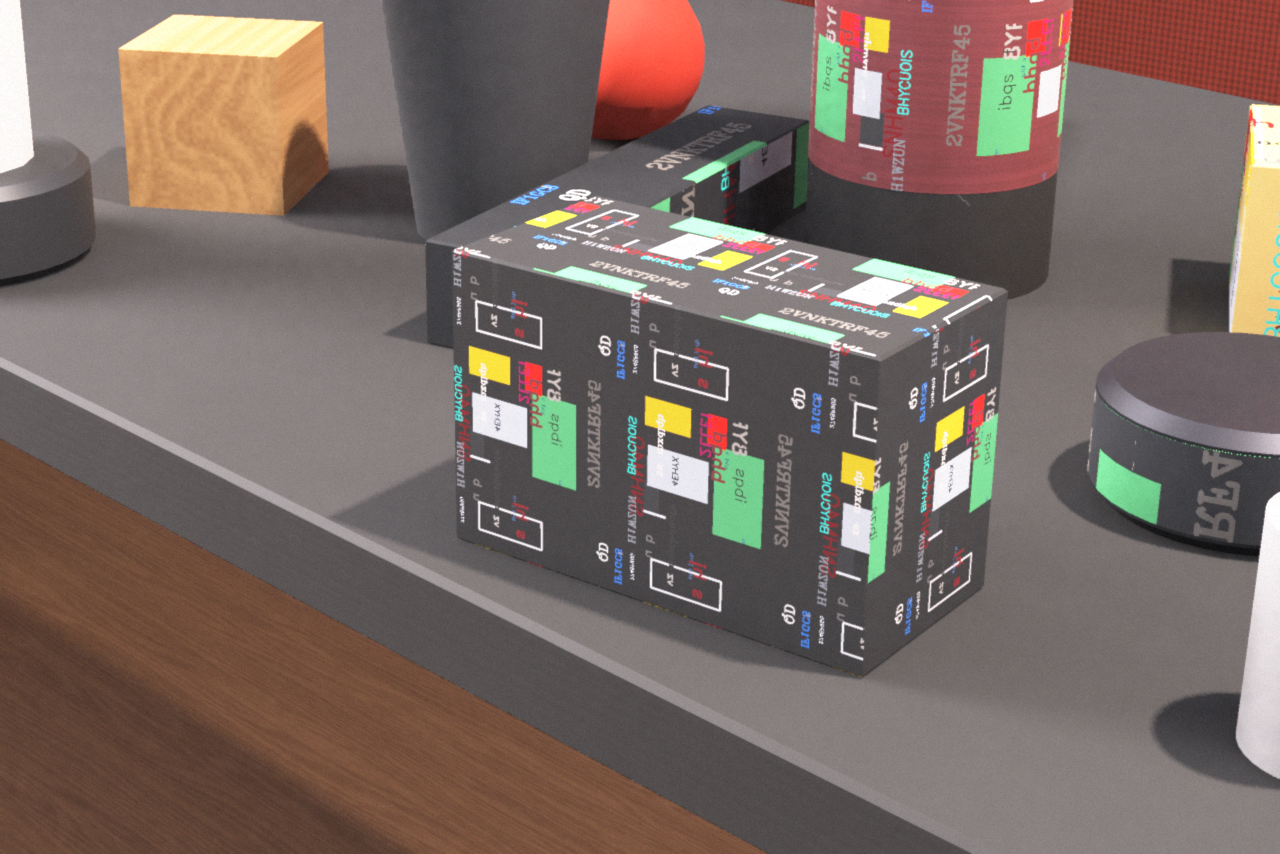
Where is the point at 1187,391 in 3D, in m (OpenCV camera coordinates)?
(0.148, -0.010, 0.605)

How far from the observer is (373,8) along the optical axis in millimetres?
1201

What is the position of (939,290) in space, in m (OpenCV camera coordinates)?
(0.072, -0.033, 0.539)

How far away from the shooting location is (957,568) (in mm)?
556

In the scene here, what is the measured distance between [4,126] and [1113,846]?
0.486 meters

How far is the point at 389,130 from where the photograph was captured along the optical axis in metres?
0.973

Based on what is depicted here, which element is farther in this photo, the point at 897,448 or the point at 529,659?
the point at 529,659

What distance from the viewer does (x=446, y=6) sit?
775 millimetres

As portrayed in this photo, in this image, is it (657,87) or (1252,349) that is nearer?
(1252,349)

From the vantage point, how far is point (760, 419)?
0.521 m

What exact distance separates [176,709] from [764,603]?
1.831 metres

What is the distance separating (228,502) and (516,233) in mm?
125

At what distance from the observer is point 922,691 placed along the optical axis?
522mm

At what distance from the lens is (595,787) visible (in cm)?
215.6

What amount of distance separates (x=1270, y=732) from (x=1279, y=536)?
0.045m

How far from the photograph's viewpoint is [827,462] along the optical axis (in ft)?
1.685

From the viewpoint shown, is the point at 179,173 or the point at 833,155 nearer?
the point at 833,155
